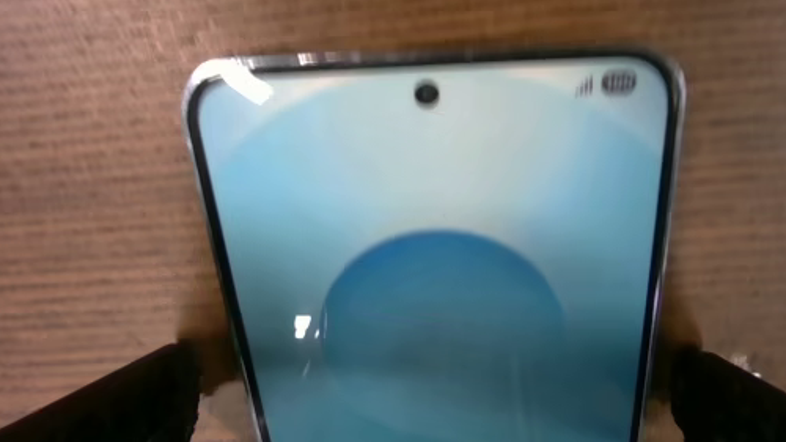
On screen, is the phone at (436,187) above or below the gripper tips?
above
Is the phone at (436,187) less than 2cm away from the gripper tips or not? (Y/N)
N
